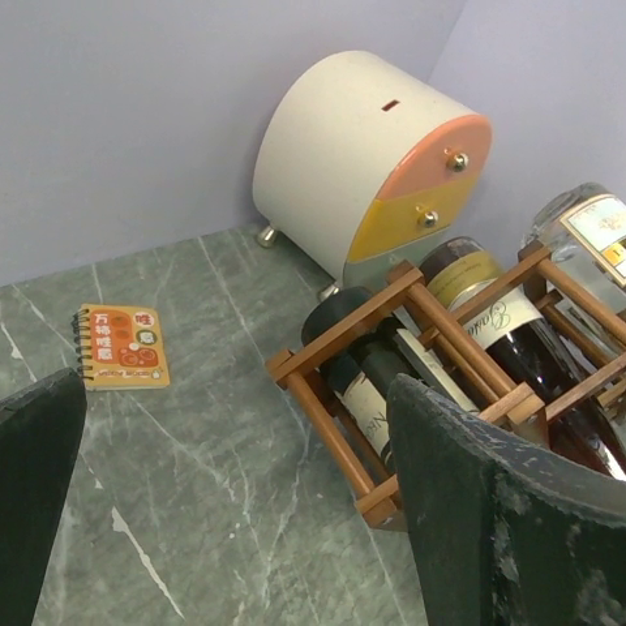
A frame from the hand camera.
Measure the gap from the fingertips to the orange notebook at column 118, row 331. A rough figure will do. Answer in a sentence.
The orange notebook at column 118, row 331 is located 44 cm from the end effector's fingertips.

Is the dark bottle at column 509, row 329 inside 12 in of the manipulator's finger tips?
no

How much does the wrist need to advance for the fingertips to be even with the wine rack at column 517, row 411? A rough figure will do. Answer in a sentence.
The axial distance from the jaws to the wine rack at column 517, row 411 is 8 cm.

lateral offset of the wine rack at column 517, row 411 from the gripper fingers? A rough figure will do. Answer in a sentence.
The lateral move that lines the hand up with the wine rack at column 517, row 411 is 15 cm right.

